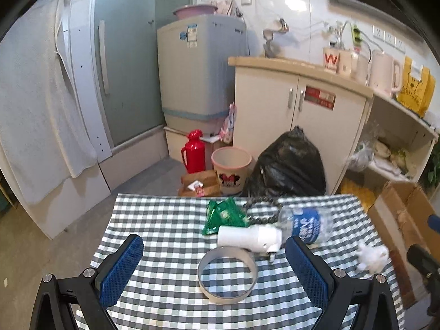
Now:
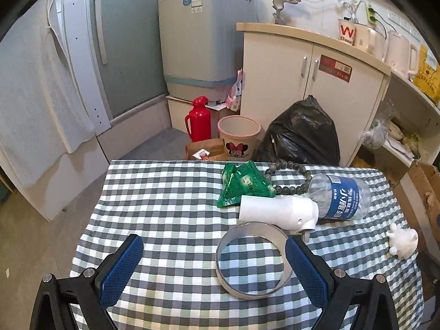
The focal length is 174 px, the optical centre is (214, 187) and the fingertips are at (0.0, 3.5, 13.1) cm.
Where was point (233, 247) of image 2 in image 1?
[213, 265]
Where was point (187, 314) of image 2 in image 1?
[177, 313]
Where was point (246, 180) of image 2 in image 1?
[224, 213]
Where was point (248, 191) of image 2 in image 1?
[226, 222]
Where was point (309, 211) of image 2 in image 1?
[273, 237]
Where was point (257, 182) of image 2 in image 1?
[233, 215]
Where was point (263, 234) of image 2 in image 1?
[237, 255]
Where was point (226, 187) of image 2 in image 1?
[208, 219]
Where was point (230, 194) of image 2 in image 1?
[212, 224]
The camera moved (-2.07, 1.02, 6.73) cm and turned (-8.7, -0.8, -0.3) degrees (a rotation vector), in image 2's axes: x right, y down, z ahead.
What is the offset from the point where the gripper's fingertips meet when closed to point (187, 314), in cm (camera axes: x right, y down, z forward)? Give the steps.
Same point in image 1: (177, 313)
Lens distortion: too large to triangulate
Depth ≈ 14.0 cm
Right of the camera ≈ -2.7 cm
Down from the camera ≈ 12.9 cm
From the fingertips = (right, down, depth) - fingertips = (-2.7, 12.9, 14.0) - (0.0, 3.5, 13.1) = (-2.7, 9.4, 0.9) cm
Between the fingers? no
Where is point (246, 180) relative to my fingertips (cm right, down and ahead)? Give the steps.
Same point in image 1: (224, 213)
Lens distortion: small
With the camera's turn undone = (224, 213) rotated by (8.7, 0.8, 0.3) degrees = (226, 186)
Parallax in x = 226 - 246 = -20 px
Pixels from centre = 226 - 214 = 12 px
Depth = (focal length × move right - pixels from centre × move ahead) / parallax = (174 × (-2.07) - 12 × 6.73) / (-20) = (-360.18 - 80.76) / (-20) = -440.94 / (-20) = 22.0 cm
Right of the camera ≈ 4.2 cm
Down from the camera ≈ -1.0 cm
From the fingertips = (right, down, depth) - fingertips = (4.2, -1.0, 22.0) - (0.0, 3.5, 13.1) = (4.2, -4.5, 8.9) cm
Between the fingers? no
